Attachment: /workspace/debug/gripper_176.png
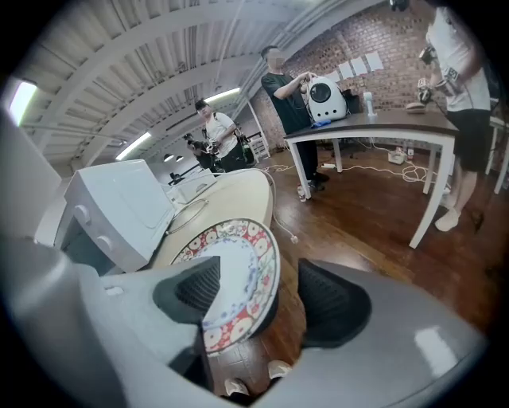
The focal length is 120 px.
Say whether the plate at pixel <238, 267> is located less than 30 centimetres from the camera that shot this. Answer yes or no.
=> Yes.
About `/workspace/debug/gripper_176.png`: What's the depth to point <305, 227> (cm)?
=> 104.1 centimetres.
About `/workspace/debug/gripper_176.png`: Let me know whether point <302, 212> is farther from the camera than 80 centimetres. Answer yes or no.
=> Yes.
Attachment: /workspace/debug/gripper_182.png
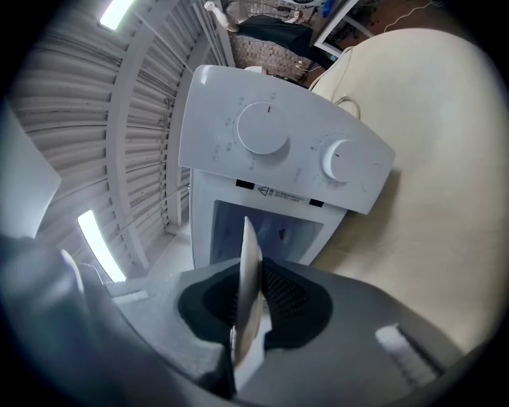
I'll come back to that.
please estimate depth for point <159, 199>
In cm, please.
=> 250.3 centimetres.
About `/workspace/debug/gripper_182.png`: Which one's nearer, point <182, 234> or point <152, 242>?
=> Point <152, 242>.
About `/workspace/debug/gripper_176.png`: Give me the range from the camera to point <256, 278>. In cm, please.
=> 10.4 centimetres.
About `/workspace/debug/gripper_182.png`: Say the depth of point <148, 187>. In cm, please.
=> 205.7 centimetres.
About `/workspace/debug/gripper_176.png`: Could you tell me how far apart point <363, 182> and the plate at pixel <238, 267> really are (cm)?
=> 158.4 centimetres.
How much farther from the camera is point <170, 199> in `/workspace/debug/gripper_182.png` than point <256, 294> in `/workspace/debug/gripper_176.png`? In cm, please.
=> 274.9 centimetres.
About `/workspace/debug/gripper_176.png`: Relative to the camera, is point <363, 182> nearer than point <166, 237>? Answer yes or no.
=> No.
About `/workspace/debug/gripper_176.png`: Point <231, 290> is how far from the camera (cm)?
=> 10.8 centimetres.
